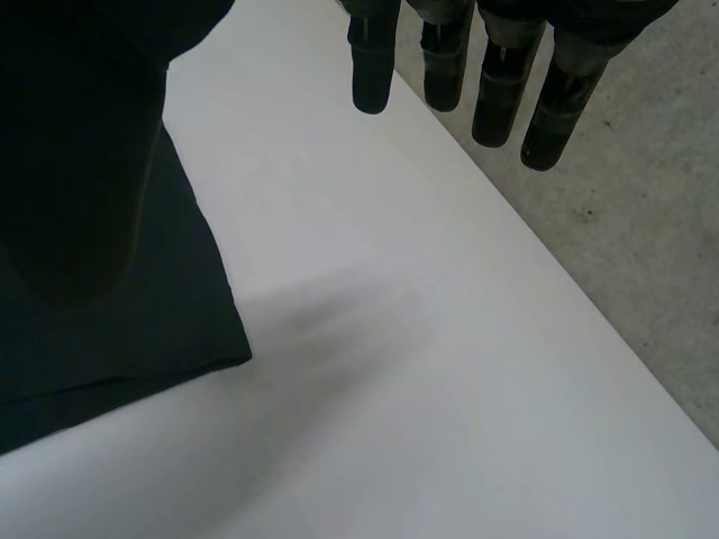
The actual distance between the surface at <402, 456> and the surface at <288, 259> is close to 16.6 cm.
Of the surface at <303, 179> and the surface at <288, 259>, the lower depth value goes to the surface at <288, 259>.
Between the surface at <190, 454> and the surface at <294, 250>, the lens is nearest to the surface at <190, 454>.
